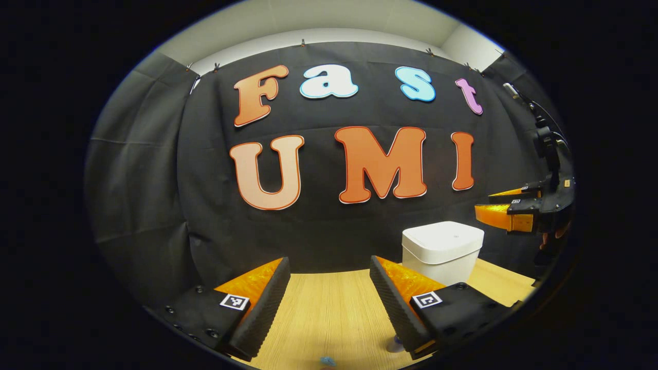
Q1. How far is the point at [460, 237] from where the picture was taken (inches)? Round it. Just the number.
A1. 11

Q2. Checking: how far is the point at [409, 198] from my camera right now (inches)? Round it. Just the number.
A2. 21

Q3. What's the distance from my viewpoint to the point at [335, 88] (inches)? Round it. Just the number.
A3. 19

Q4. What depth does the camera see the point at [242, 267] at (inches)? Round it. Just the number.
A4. 22

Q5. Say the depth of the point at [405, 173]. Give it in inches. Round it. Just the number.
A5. 21

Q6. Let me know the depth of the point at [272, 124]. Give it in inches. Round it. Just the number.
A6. 20

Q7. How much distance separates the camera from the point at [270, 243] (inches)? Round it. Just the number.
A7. 22

